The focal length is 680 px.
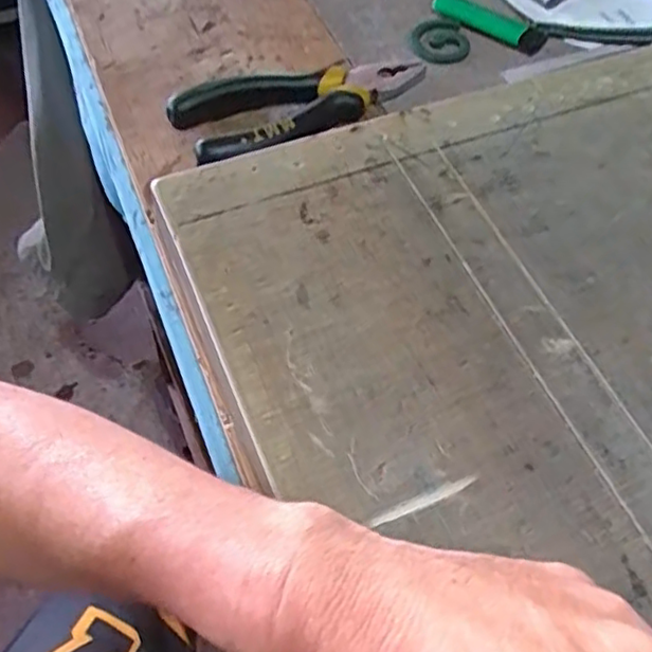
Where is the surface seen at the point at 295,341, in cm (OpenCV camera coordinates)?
(-1.3, 0.7, 30.3)

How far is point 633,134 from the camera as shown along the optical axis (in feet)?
1.250

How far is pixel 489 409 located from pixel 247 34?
30.4 cm

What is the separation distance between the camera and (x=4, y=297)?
141.9 centimetres

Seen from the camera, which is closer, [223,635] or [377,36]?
[223,635]

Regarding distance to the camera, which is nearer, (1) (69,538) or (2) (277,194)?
(1) (69,538)

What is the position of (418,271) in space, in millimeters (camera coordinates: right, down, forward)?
(44, -26, 325)

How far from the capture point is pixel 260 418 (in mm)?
281

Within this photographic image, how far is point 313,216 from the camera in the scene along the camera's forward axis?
13.45 inches

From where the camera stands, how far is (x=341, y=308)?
0.311 metres

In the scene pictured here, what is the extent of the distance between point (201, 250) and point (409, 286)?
101mm

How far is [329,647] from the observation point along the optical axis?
0.581ft

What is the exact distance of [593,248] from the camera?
0.333 m

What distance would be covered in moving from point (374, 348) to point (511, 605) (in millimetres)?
140

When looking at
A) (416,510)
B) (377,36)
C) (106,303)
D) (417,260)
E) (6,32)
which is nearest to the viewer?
(416,510)

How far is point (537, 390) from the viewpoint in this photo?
11.45 inches

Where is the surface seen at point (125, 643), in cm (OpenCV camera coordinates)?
(-15.6, 24.7, 53.3)

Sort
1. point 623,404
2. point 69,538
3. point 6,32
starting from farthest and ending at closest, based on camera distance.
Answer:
1. point 6,32
2. point 623,404
3. point 69,538

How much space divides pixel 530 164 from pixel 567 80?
0.077 metres

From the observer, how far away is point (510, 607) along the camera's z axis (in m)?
0.179

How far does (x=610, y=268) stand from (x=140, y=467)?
233 millimetres

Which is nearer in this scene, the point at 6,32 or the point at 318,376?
the point at 318,376

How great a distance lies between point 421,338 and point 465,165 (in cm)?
11.3
